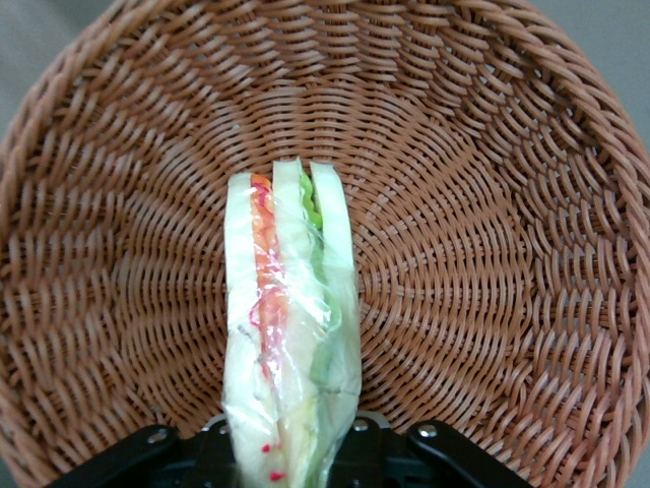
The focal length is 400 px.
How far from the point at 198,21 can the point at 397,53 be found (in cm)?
9.3

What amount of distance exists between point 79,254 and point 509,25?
22.1cm

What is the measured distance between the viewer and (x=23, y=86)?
219mm

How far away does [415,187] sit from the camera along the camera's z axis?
7.98 inches

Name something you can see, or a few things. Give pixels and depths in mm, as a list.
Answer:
- sandwich (288, 304): 136 mm
- reddish-brown wicker basket (488, 254): 201 mm

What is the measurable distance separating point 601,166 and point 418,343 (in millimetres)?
115

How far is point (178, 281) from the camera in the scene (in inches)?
8.01

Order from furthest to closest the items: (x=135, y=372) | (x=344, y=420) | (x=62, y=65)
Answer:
(x=135, y=372) → (x=62, y=65) → (x=344, y=420)

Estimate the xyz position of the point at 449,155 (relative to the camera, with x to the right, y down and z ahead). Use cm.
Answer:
(6.3, -4.9, 20.3)

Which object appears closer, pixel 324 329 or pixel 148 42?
pixel 324 329

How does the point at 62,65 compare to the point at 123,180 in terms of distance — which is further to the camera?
the point at 123,180

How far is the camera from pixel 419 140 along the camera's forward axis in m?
0.203

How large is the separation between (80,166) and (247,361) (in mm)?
131

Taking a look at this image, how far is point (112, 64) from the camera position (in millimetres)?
171

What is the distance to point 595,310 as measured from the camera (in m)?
0.175

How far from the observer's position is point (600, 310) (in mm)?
174

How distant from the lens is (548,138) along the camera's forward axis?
0.176 meters

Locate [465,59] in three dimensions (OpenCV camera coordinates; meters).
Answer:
(0.063, -0.087, 0.180)
